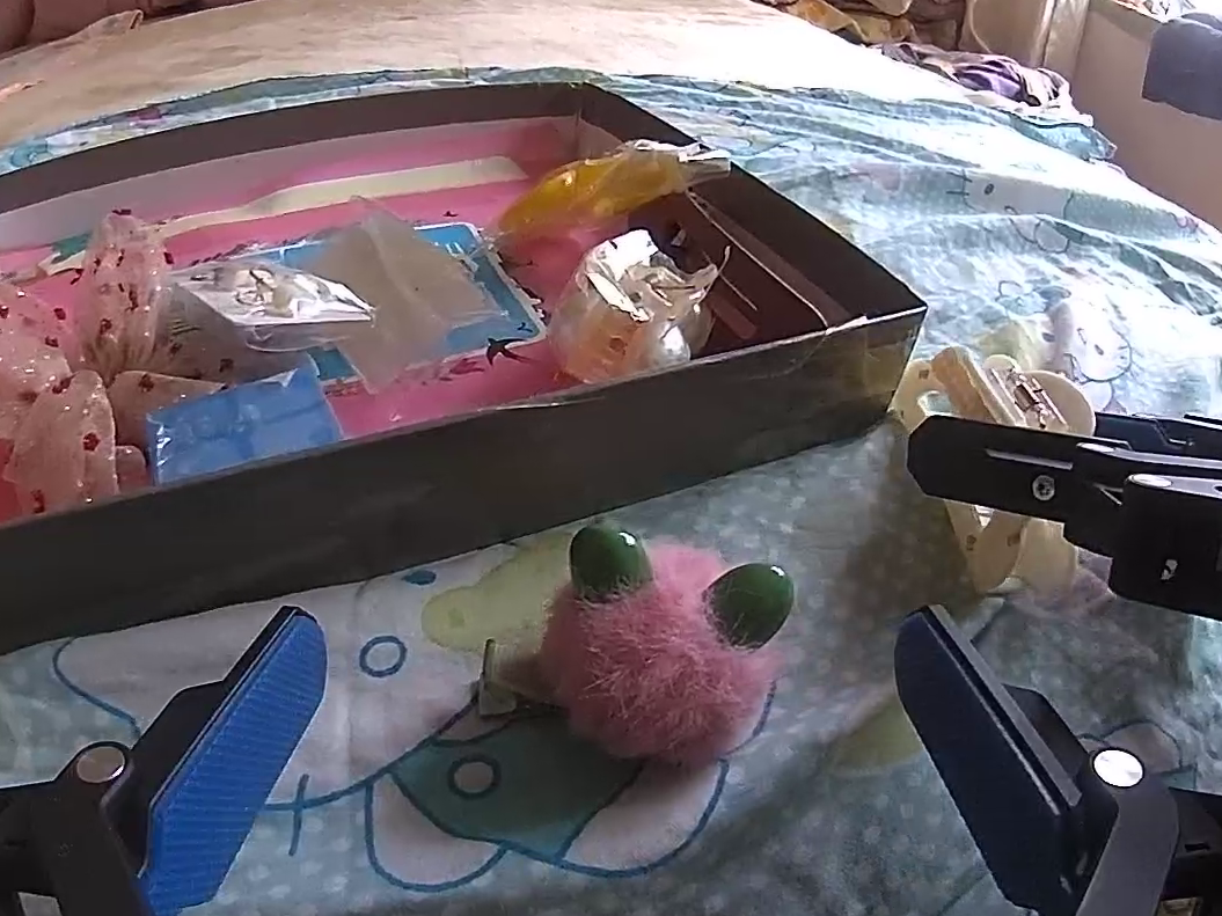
To pick up the pink fuzzy hair clip, how wide is it across? Round it. -> 4 cm.
How far is the pink fuzzy hair clip at pixel [655, 654] located from the dark shallow box at pixel [121, 561]? Round it. -> 9 cm.
